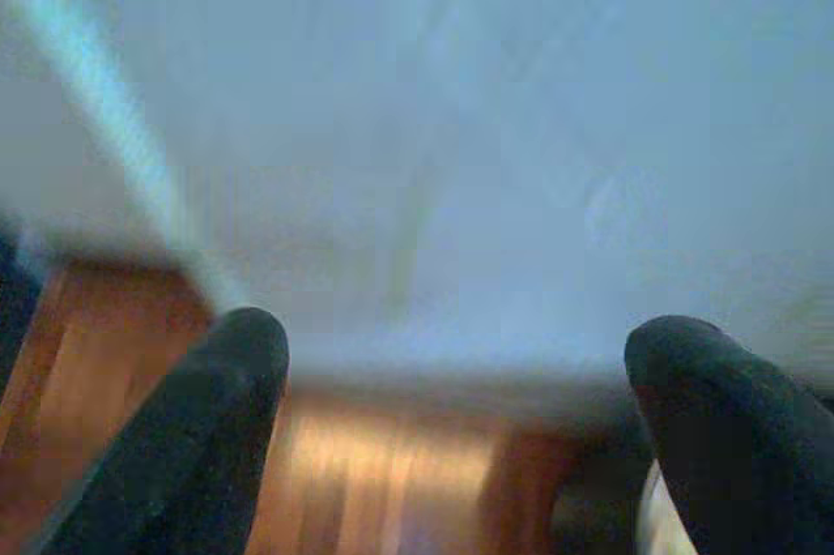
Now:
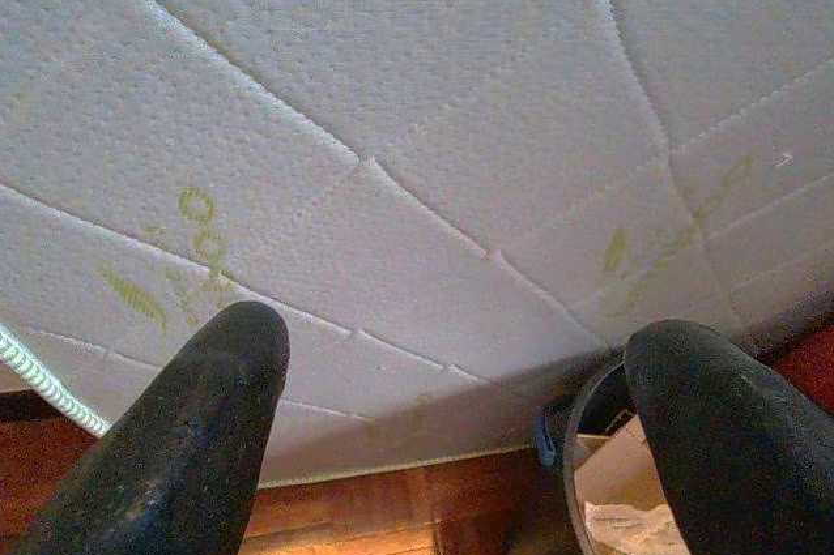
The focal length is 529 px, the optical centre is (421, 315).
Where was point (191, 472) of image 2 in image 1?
on the gripper
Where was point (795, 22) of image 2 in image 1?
out of view
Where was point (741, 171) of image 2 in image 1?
out of view
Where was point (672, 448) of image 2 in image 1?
on the gripper
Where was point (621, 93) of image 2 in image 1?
out of view
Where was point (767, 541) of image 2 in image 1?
on the gripper
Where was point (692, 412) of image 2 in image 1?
on the gripper
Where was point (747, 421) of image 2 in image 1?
on the gripper
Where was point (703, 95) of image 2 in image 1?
out of view
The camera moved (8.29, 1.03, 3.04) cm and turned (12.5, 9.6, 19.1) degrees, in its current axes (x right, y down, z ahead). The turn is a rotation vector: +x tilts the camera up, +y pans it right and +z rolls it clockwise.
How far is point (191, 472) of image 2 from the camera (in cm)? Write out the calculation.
Same point in image 1: it moves with the camera, so can't triangulate
Estimated depth ≈ 6.2 cm
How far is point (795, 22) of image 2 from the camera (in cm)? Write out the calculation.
Same point in image 1: out of view, so can't triangulate
Estimated depth ≈ 19.0 cm
